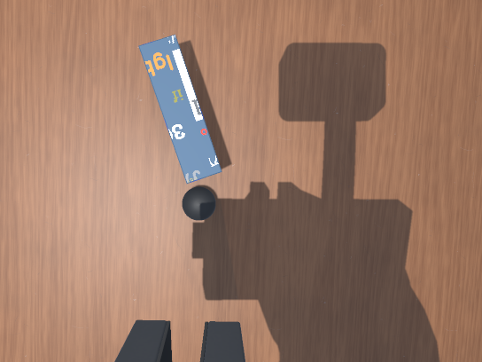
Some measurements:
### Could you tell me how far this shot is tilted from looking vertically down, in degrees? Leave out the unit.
7

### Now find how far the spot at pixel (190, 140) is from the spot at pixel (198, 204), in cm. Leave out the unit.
7

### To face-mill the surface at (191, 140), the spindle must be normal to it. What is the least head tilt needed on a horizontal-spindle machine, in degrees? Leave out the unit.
90

